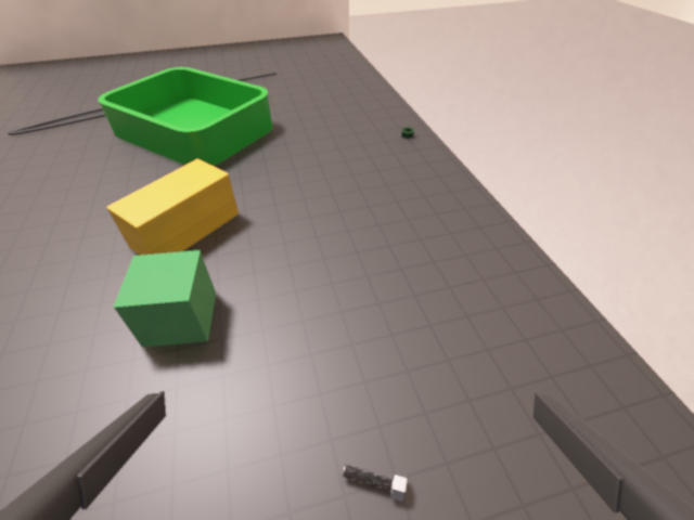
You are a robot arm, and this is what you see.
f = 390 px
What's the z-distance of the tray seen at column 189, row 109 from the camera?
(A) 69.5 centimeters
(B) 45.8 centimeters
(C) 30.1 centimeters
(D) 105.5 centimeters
(B) 45.8 centimeters
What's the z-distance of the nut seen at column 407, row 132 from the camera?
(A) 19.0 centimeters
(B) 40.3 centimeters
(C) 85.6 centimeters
(B) 40.3 centimeters
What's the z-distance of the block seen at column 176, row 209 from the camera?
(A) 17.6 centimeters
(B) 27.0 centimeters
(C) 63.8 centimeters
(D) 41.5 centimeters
(B) 27.0 centimeters
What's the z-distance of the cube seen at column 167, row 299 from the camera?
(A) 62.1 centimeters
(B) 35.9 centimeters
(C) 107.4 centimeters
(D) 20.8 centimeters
(D) 20.8 centimeters
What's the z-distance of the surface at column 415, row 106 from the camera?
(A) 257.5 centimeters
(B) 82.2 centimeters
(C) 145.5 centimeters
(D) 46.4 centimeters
(A) 257.5 centimeters
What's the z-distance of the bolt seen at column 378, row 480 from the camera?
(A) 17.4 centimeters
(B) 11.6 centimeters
(A) 17.4 centimeters
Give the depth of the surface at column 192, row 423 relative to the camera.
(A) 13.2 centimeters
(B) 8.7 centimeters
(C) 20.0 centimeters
(C) 20.0 centimeters
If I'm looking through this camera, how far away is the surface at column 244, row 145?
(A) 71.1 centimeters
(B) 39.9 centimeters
(B) 39.9 centimeters
